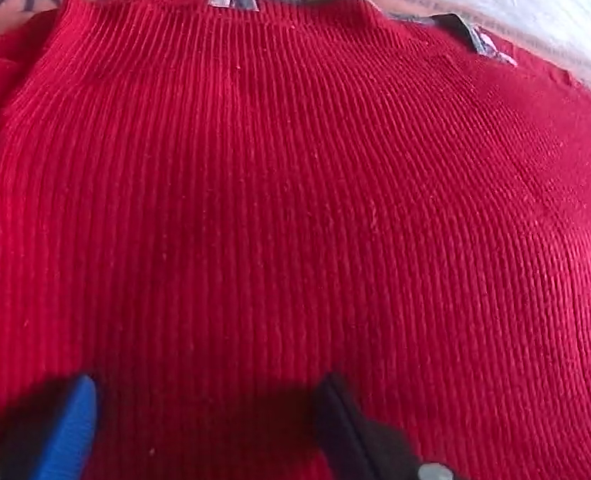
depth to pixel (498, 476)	11.9 cm.
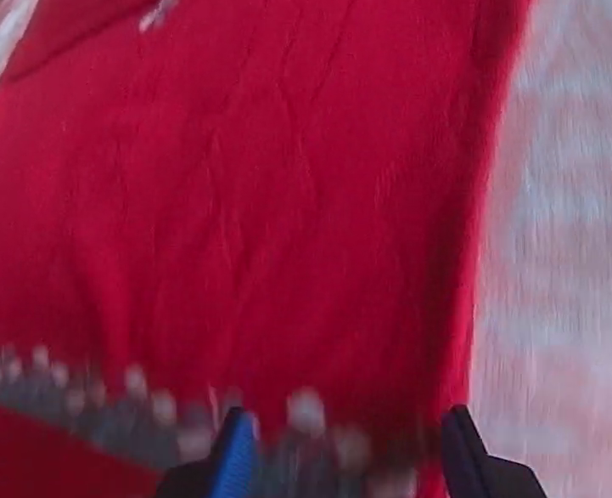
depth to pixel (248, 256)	18.3 cm.
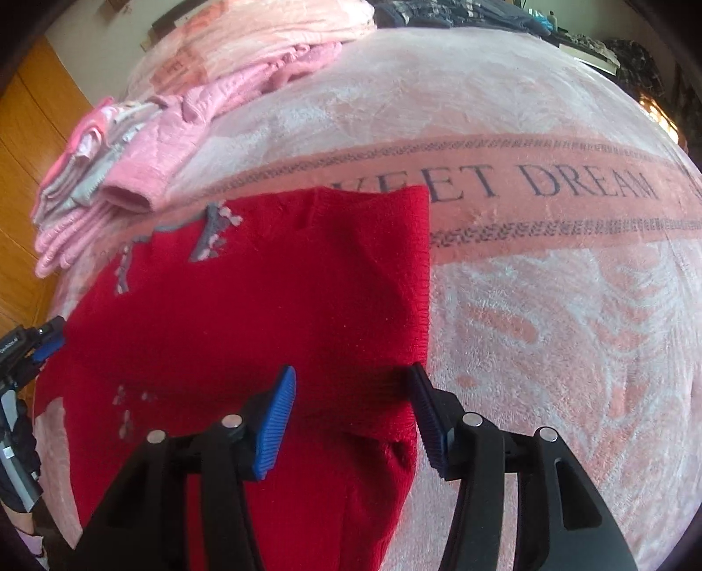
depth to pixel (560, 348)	11.7 cm.
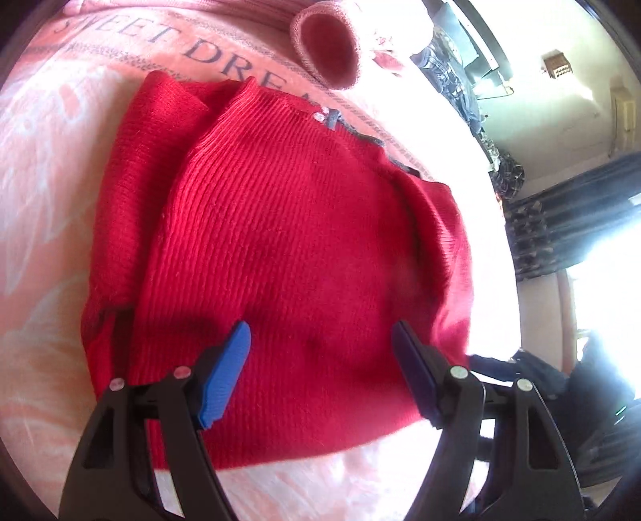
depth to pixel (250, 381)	11.7 cm.
